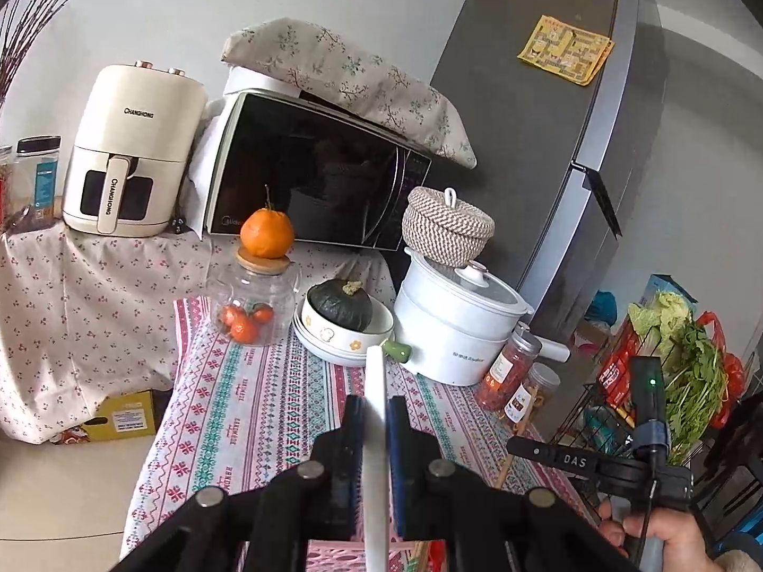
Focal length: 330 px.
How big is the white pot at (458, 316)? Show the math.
Real span ≈ 21.4 cm
Edges: (444, 382), (470, 264)
Span in the image = √((470 − 444)² + (382 − 264)²) = 121 px
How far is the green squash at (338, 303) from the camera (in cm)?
51.0
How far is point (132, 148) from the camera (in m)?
0.346
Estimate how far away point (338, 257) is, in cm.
72.8
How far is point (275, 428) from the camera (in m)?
0.357
